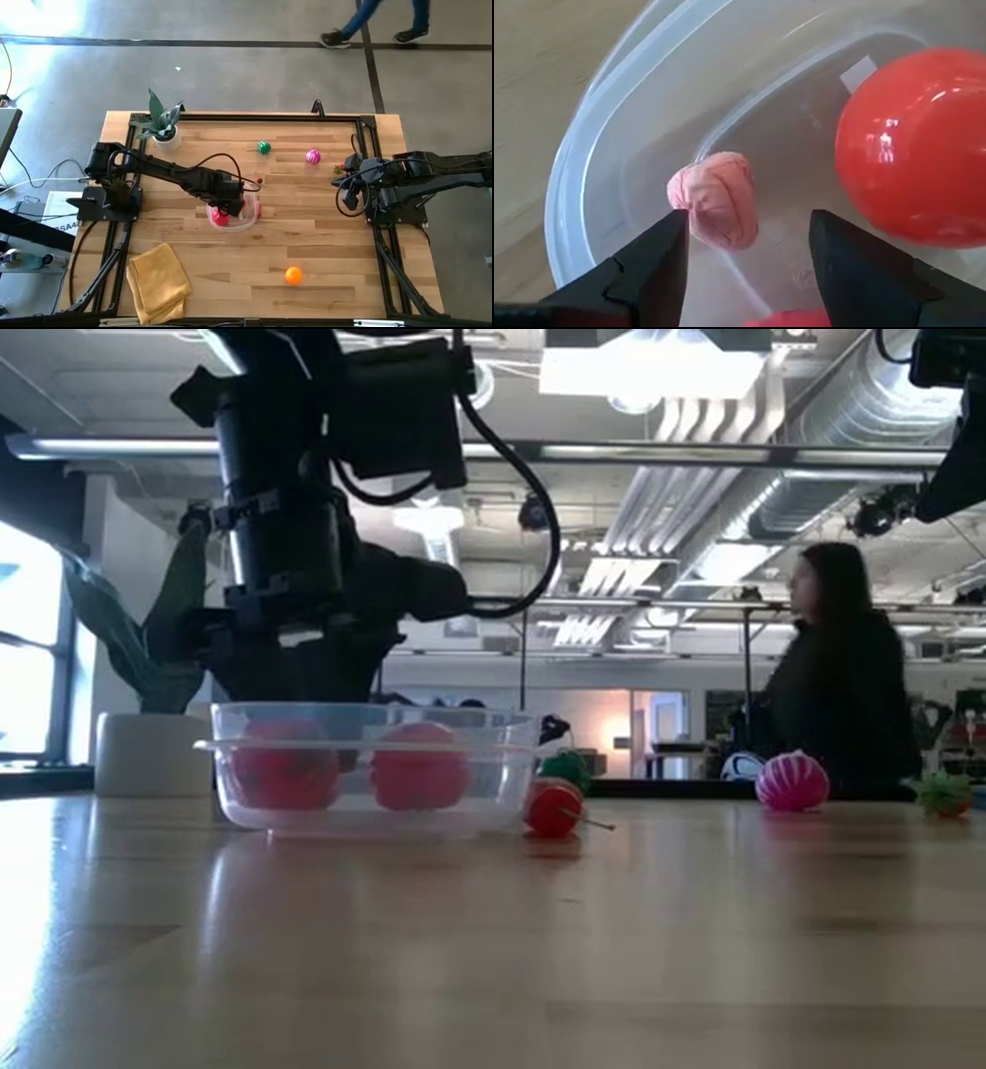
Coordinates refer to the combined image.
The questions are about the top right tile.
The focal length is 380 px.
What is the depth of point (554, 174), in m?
0.128
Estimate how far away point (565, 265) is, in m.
0.133
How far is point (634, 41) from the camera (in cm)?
12.4
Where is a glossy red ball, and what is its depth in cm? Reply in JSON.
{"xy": [949, 145], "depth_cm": 9.3}
